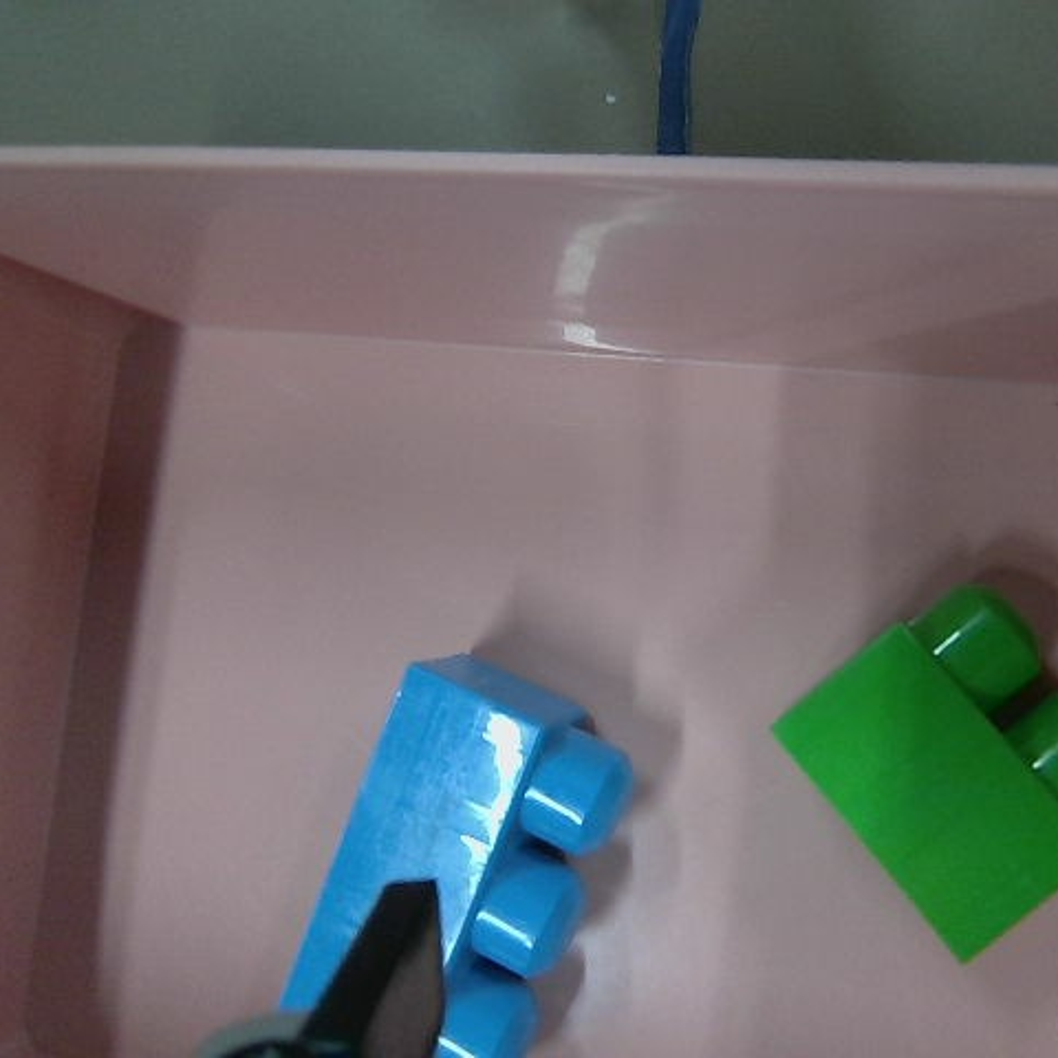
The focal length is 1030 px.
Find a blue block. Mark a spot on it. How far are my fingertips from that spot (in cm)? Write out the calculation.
Where the fingertips would meet: at (747, 898), depth ≈ 16.0 cm
Blue block: at (488, 781), depth ≈ 23.7 cm
Forward = object depth - fingertip depth = 23.7 - 16.0 = 7.7 cm
Right of the fingertips ≈ -5.4 cm
Down from the fingertips ≈ 0.1 cm
Total distance = √(forward² + right² + down²) = √(7.7² + (-5.4)² + 0.1²) = 9.4 cm
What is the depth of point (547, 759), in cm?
23.8
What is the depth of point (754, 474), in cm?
26.4
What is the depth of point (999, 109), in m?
0.26
